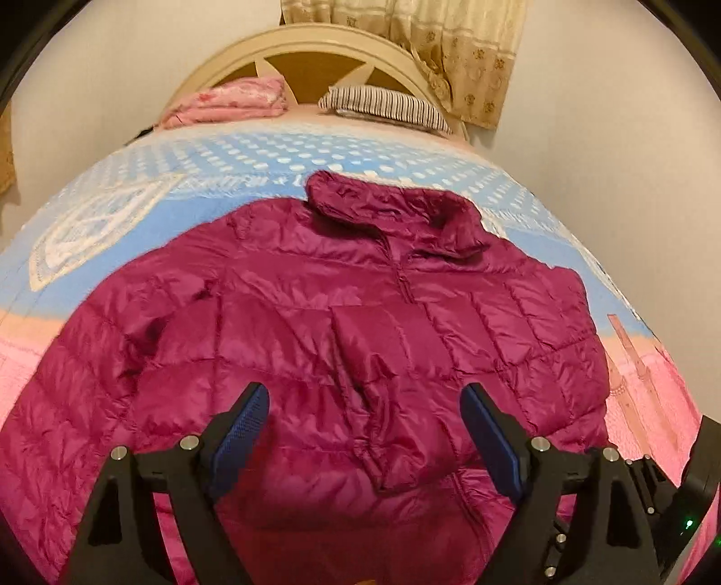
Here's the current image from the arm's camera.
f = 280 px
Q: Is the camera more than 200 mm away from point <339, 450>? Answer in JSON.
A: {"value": false}
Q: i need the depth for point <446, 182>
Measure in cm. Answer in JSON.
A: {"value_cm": 55.0}
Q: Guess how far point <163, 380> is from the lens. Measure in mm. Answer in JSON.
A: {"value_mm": 131}
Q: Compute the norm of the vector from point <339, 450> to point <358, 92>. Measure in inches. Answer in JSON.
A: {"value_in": 53.0}
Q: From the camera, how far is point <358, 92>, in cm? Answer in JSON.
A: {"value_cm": 96.8}
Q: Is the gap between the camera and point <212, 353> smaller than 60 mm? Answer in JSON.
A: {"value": false}
